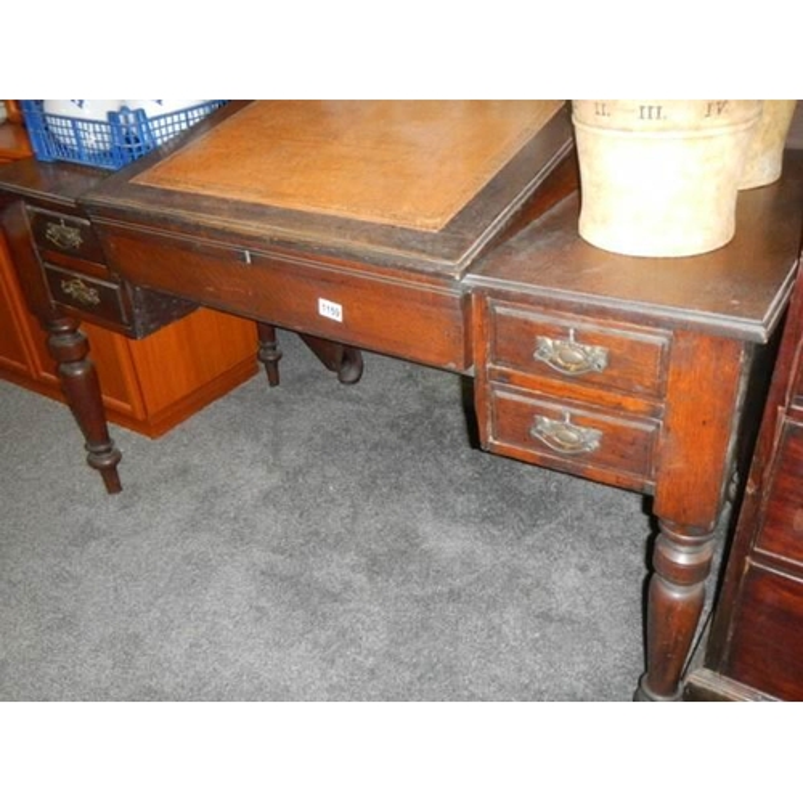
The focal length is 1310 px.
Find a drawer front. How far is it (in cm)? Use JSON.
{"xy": [577, 350], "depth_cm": 189.2}
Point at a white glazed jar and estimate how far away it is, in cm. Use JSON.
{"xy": [660, 172], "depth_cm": 183.4}
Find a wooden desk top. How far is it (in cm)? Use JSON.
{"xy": [347, 179], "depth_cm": 215.9}
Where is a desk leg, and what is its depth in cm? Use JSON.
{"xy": [691, 495], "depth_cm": 192.2}
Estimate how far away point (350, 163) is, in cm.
220.9
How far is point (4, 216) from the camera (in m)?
2.597
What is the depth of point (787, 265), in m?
1.873
